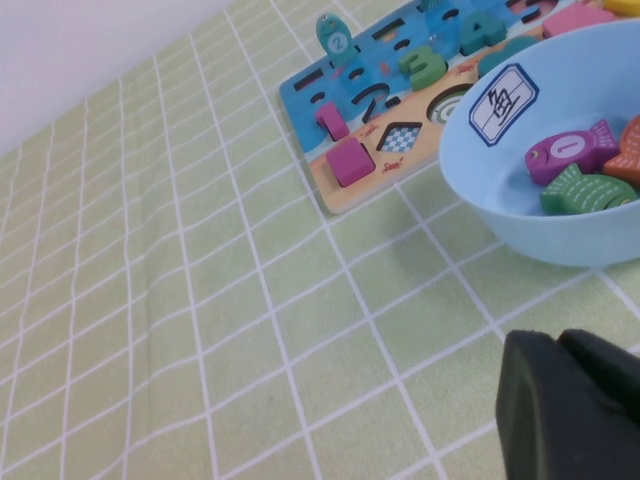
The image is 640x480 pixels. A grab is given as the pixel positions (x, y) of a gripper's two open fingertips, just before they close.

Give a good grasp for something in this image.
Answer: [[406, 102], [443, 47]]

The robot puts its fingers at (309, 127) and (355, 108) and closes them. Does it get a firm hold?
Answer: Yes

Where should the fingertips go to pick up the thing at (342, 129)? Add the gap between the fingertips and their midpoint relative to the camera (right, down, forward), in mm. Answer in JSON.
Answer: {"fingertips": [[310, 143], [358, 113]], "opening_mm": 39, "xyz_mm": [8, -81, 414]}

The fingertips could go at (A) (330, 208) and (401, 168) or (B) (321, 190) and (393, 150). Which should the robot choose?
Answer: B

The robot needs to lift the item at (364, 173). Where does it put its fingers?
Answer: [[323, 191], [390, 151]]

